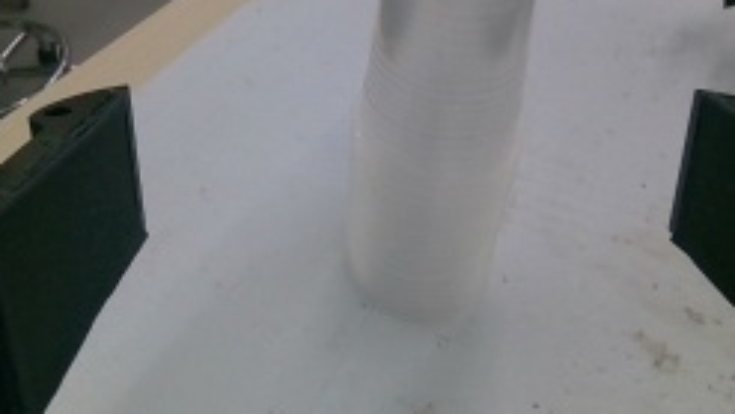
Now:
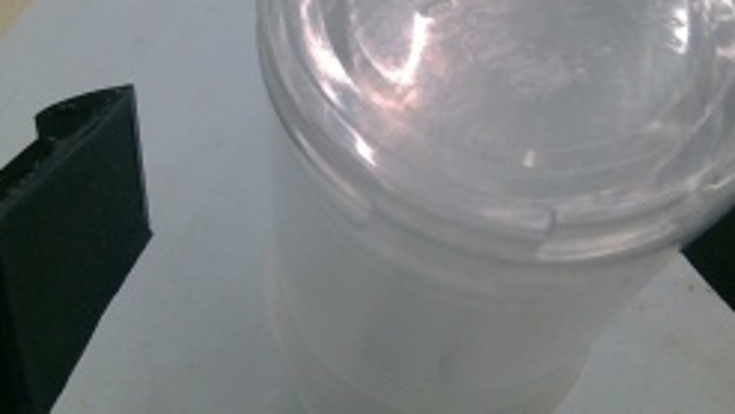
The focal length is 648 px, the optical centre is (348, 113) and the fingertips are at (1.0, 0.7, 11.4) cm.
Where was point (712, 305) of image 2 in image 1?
[630, 250]
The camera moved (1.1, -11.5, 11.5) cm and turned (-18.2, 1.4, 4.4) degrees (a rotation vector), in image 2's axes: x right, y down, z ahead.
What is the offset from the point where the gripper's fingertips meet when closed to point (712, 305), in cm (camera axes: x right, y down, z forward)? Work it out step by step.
Match in image 1: (630, 250)
Lens distortion: small
Corrected for the turn = (630, 250) rotated by (18.2, -1.4, -4.4) degrees = (610, 21)
Disparity in y = 21 − 305 = -284 px
Pixels from centre = 21 − 113 = -92 px
Depth = (focal length × move down − pixels from centre × move ahead) ÷ disparity = (648 × (-11.5) − (-92) × 11.5) ÷ (-284) = (-7452 − (-1058)) ÷ (-284) = -6394 ÷ (-284) = 22.5 cm
Right of the camera ≈ 12.8 cm
Down from the camera ≈ 6.7 cm
Offset = (right, down, depth) − fingertips = (12.8, 6.7, 22.5) − (1.0, 0.7, 11.4) = (11.8, 6.0, 11.1) cm
Would closing now pinch that exact spot? no
